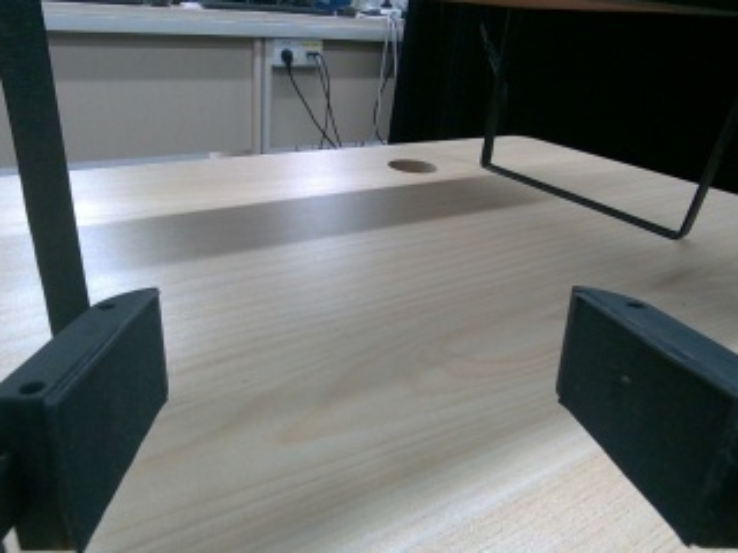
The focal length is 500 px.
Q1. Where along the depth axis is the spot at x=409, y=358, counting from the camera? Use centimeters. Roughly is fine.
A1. 18cm

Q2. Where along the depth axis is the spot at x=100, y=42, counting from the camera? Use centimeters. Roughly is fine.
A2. 117cm

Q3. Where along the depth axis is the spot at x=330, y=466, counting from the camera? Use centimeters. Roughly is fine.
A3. 14cm

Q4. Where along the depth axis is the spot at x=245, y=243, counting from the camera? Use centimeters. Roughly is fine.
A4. 25cm

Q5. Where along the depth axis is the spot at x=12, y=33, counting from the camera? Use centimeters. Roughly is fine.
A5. 10cm

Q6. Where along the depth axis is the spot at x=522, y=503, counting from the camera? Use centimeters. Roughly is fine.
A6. 13cm

